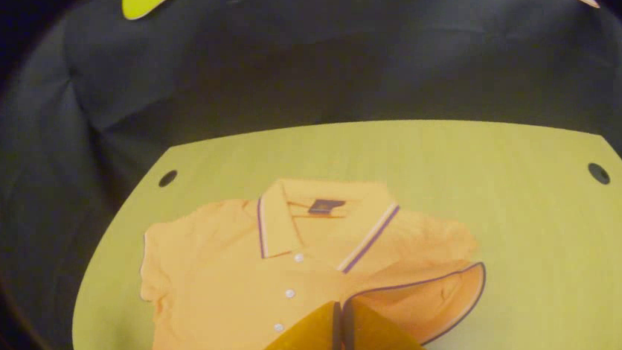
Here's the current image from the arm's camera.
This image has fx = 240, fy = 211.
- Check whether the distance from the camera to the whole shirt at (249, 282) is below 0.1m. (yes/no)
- No.
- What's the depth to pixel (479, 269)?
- Looks like 0.167m.
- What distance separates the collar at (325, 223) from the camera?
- The collar at (325, 223) sits about 0.273m away.
